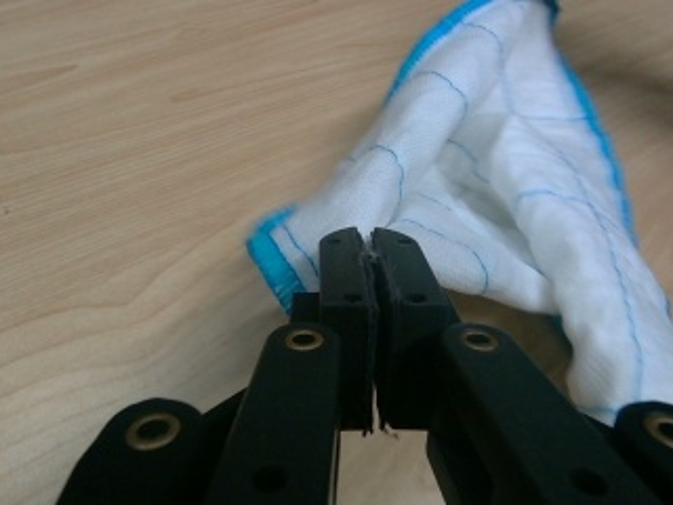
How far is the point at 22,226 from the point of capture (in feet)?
0.619

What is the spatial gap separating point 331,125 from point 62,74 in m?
0.154

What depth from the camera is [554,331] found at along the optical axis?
0.636 ft

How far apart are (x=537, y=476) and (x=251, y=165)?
0.201 metres

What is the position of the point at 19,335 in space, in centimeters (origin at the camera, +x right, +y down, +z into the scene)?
(-11.7, 3.1, 16.2)

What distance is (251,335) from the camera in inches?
6.87

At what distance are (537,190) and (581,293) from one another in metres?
0.043

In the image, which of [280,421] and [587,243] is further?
[587,243]

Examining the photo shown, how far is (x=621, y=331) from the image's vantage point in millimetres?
134

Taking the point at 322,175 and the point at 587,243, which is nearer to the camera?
the point at 587,243

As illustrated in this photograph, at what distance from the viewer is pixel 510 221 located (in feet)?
0.577

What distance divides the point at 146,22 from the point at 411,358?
0.985 feet

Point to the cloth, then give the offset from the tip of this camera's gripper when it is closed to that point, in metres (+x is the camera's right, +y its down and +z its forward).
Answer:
(507, 190), offset (0.058, -0.030, 0.062)

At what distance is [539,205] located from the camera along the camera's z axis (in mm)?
167

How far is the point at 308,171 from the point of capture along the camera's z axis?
0.229 meters

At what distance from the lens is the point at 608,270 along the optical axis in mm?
149

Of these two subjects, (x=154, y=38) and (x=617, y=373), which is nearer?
(x=617, y=373)

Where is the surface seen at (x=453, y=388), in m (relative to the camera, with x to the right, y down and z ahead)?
(0.017, 0.020, 0.068)
